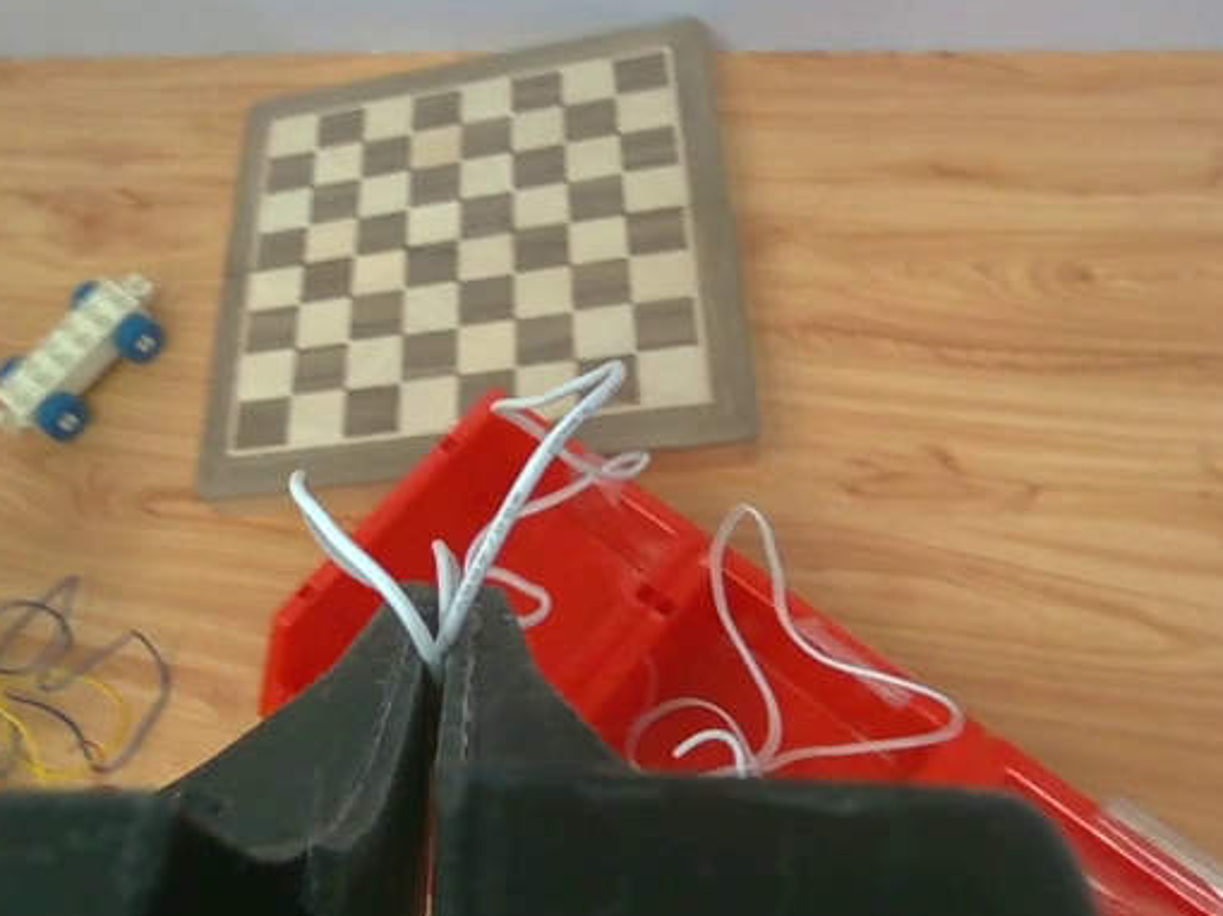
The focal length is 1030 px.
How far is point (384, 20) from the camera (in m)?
0.668
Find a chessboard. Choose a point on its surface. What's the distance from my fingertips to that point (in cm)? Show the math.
Where the fingertips would meet: at (435, 610), depth ≈ 14.9 cm
Chessboard: at (483, 245), depth ≈ 56.7 cm
Forward = object depth − fingertip depth = 56.7 − 14.9 = 41.8 cm
Right of the fingertips ≈ 1.0 cm
Down from the fingertips ≈ -15.0 cm
Distance = √(forward² + right² + down²) = √(41.8² + 1.0² + (-15.0)²) = 44.4 cm
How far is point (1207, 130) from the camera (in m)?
0.522
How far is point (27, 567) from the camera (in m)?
0.575
